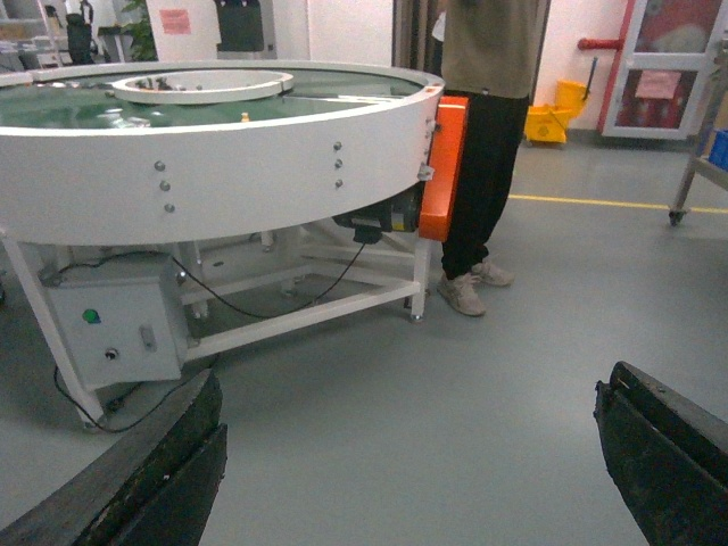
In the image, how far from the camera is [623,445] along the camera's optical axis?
95 millimetres

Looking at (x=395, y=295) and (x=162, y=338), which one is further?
(x=395, y=295)

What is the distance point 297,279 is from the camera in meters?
2.073

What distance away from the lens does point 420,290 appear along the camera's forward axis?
1.786 metres

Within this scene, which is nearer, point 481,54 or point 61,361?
point 61,361

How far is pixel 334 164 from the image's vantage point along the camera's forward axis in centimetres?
110.3

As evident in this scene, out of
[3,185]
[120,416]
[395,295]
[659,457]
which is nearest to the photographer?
[659,457]

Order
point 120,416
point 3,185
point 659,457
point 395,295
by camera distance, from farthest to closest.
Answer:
1. point 395,295
2. point 120,416
3. point 3,185
4. point 659,457

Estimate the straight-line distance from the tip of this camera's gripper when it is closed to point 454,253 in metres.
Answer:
1.828

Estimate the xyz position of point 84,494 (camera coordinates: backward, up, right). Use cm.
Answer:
(-6.5, -3.0, -4.1)

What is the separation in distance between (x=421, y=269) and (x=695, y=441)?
1.669 meters

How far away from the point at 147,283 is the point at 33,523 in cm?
119.0

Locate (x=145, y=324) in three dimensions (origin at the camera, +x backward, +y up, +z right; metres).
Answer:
(-1.185, -0.104, -0.597)

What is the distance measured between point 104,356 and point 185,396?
132.6 centimetres

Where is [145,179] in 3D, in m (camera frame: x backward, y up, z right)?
(-0.935, 0.215, -0.472)

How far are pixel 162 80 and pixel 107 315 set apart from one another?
42.43 inches

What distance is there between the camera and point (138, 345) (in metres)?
1.212

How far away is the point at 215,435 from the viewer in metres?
0.094

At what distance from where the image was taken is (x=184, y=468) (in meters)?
0.082

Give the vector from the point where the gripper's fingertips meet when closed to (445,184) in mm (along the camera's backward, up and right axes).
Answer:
(-1322, 330, 203)

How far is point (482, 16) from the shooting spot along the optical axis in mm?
1427

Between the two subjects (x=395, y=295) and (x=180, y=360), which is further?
(x=395, y=295)

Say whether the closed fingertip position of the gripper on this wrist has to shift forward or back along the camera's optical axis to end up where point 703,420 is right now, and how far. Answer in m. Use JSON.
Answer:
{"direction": "back", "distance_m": 0.023}

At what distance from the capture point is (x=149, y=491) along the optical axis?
0.238 ft

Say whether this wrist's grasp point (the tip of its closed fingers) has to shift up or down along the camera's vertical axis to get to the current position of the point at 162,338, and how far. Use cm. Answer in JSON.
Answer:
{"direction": "down", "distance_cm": 12.0}

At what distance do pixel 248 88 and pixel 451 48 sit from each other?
0.678m

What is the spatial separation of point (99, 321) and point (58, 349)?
0.141 metres
